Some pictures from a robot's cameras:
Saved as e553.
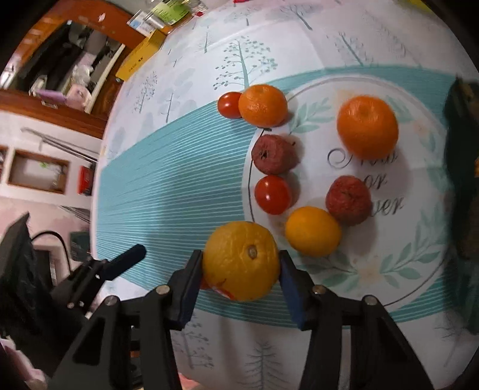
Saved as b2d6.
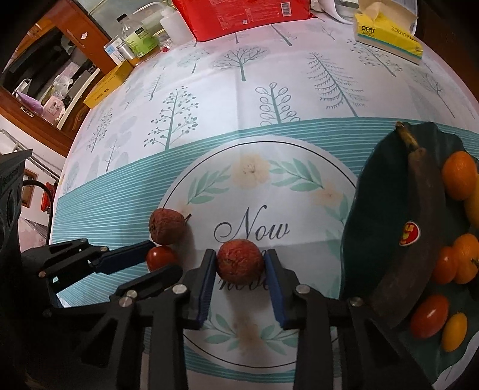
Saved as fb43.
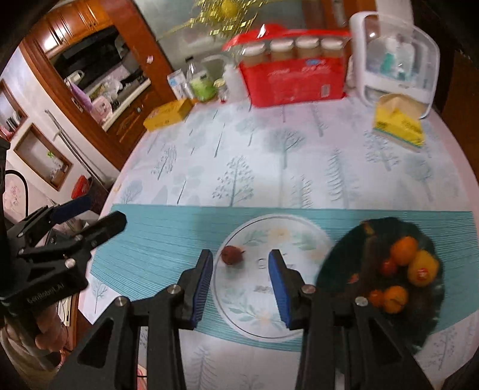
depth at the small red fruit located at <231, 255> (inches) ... 10.3
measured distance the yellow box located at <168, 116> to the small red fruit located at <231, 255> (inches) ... 21.3
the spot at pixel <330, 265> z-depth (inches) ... 8.4
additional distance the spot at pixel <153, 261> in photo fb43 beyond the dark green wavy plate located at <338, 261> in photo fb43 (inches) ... 4.3
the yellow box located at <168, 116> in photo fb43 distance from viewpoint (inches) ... 21.7
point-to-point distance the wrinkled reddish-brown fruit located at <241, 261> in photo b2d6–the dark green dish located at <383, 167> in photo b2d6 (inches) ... 4.5
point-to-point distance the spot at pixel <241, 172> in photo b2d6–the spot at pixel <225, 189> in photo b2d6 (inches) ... 0.7
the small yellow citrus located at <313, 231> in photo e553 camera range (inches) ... 3.8
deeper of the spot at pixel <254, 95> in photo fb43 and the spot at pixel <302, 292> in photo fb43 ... spot at pixel <254, 95> in photo fb43
